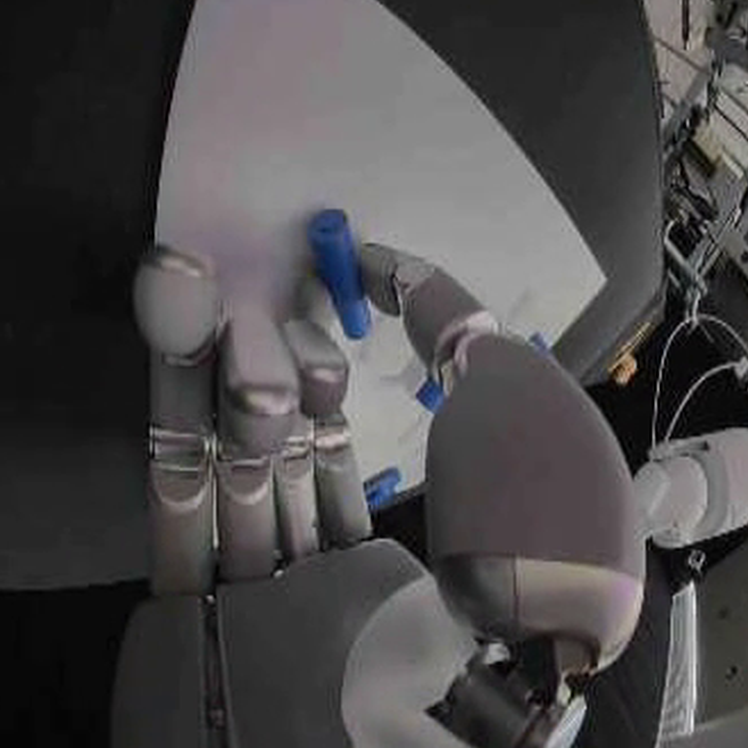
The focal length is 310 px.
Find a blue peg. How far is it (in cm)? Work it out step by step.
Pixel: (342, 269)
Opposite edges: (322, 212), (360, 337)
Size in pixels = √((360 − 322)² + (337 − 212)²) = 131 px
True size ≈ 5.2 cm
Distance from the camera = focal length × true size ÷ size in pixels = 310 × 5.2 ÷ 131 = 12.3 cm
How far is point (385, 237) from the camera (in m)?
0.126
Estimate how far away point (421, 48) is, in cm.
7.7
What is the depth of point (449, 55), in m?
0.085
